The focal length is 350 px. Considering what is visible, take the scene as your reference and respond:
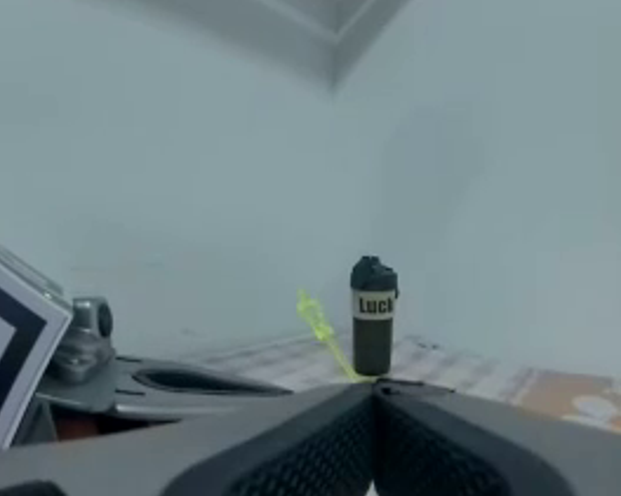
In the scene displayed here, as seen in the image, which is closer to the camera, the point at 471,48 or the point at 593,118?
the point at 593,118

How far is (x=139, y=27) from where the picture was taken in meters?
0.62

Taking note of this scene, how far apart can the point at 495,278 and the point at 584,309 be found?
7.19 inches

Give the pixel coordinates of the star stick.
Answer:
[321,330]

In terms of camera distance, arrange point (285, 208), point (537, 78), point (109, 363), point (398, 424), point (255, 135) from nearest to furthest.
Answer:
point (398, 424) → point (109, 363) → point (537, 78) → point (255, 135) → point (285, 208)

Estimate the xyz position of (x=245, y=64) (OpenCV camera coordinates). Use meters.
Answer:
(-0.167, -0.437, 0.795)

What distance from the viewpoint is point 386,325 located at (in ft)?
2.04

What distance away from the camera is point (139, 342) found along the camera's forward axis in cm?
66.7

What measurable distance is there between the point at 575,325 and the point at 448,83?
1.926 ft

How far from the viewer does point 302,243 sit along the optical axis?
0.93 metres

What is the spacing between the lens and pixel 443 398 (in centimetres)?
9.2

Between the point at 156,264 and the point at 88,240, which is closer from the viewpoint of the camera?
the point at 88,240

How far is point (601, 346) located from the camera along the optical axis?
49.7 cm

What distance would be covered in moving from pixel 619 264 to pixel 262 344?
747 millimetres

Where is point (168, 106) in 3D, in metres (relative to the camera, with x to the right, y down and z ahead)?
(-0.298, -0.280, 0.684)

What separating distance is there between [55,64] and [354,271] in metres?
0.66

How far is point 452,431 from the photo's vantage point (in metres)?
0.07

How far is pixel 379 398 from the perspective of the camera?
3.96 inches
